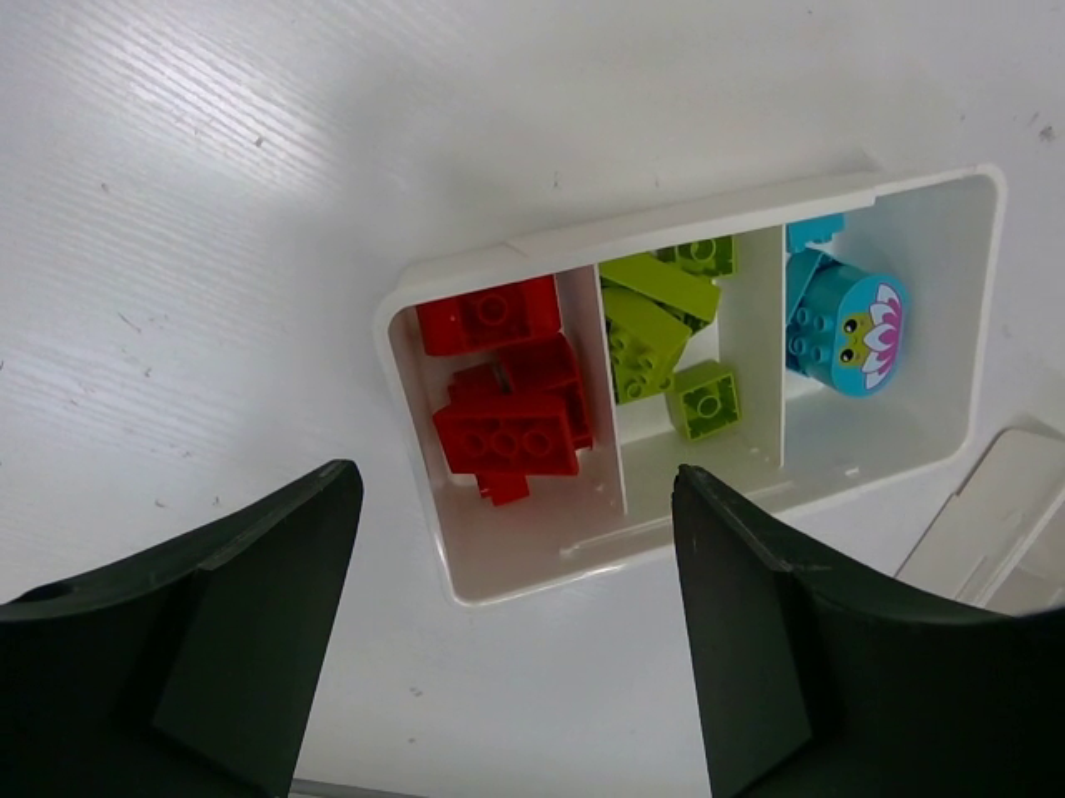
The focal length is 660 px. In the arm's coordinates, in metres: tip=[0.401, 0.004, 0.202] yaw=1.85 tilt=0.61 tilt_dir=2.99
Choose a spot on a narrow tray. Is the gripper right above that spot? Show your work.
Narrow tray: pixel (999, 524)
Where the gripper would land: (427, 336)
Offset right in the image ~ 0.365 m
Offset up in the image ~ -0.148 m
Image right, in the arm's axes = (cos(yaw), sin(yaw)) = (cos(1.85), sin(1.85)) = (-0.276, 0.961)
Image up, in the arm's axes = (-sin(yaw), cos(yaw)) = (-0.961, -0.276)
Move = offset right * image right + offset up * image up = 0.365 * (-0.276, 0.961) + (-0.148) * (-0.961, -0.276) = (0.041, 0.392) m
New position = tip + move = (0.401, 0.004) + (0.041, 0.392) = (0.442, 0.396) m
Distance to move = sqrt(0.041**2 + 0.392**2) = 0.394 m
Lined up (within 0.02 m)? 0.394 >= 0.02, so no
